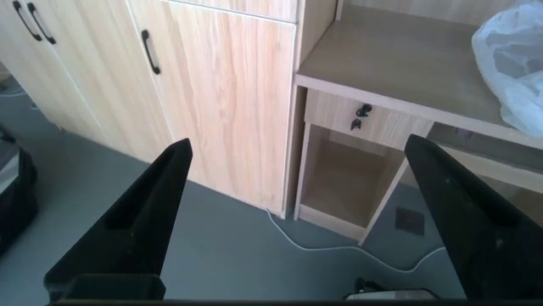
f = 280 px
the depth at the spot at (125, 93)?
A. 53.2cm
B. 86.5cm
B.
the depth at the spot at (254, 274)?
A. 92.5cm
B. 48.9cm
A.
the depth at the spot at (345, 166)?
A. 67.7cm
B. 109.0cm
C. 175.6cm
B.
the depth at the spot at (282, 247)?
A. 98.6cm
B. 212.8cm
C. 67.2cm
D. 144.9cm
A.
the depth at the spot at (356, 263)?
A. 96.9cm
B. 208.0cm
A.
